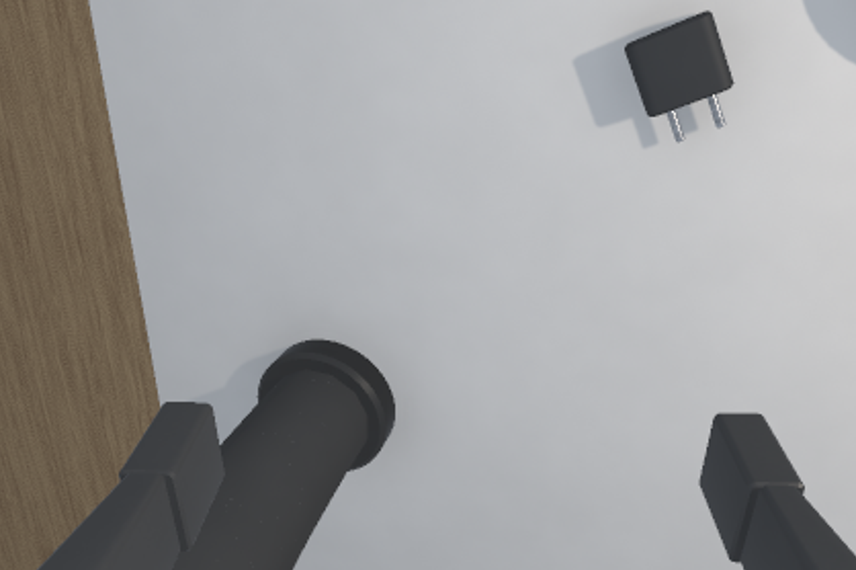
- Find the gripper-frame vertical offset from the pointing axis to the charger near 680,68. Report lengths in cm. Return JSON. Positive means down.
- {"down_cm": -3}
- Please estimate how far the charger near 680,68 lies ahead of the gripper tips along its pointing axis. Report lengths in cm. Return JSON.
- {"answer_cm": 21}
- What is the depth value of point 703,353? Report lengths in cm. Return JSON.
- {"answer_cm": 38}
